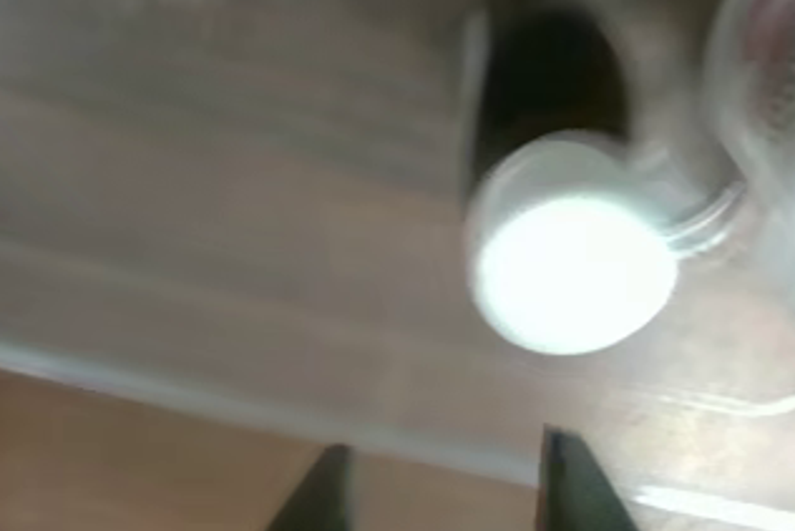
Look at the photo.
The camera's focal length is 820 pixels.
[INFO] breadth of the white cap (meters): 0.030
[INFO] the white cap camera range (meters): 0.124
